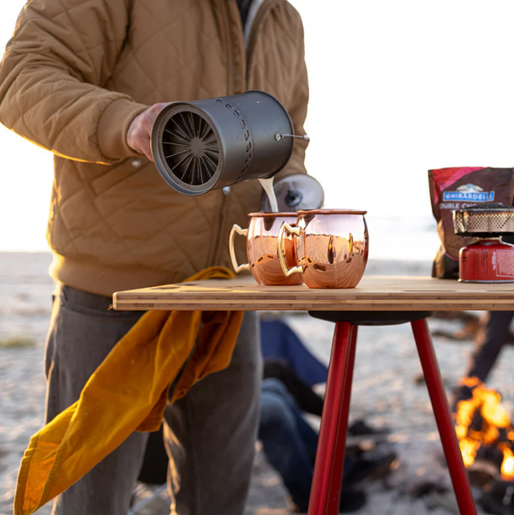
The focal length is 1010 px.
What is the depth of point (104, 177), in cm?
150.6
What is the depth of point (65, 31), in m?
1.44
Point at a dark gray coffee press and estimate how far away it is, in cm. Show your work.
Location: (221, 140)
Opposite edges: (152, 154), (305, 135)
Apparent size = √((305 - 152)² + (154 - 135)²) = 154 px
Physical size ≈ 18.9 cm
Depth = focal length × physical size / apparent size = 1010 × 18.9 / 154 = 124.0 cm
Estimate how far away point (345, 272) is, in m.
1.22
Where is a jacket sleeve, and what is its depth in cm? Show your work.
Location: (299, 109)
Opposite edges: (295, 172), (299, 14)
Apparent size = √((299 - 295)² + (172 - 14)²) = 158 px
Physical size ≈ 27.3 cm
Depth = focal length × physical size / apparent size = 1010 × 27.3 / 158 = 174.5 cm
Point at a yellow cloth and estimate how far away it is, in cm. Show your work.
Location: (126, 395)
Opposite edges: (14, 500), (232, 275)
Apparent size = √((232 - 14)² + (500 - 275)²) = 313 px
Physical size ≈ 42.0 cm
Depth = focal length × physical size / apparent size = 1010 × 42.0 / 313 = 135.5 cm
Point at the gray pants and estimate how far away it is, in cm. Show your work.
Location: (187, 428)
Opposite edges: (50, 331), (247, 488)
Apparent size = √((247 - 50)² + (488 - 331)²) = 252 px
Physical size ≈ 40.6 cm
Depth = focal length × physical size / apparent size = 1010 × 40.6 / 252 = 162.7 cm
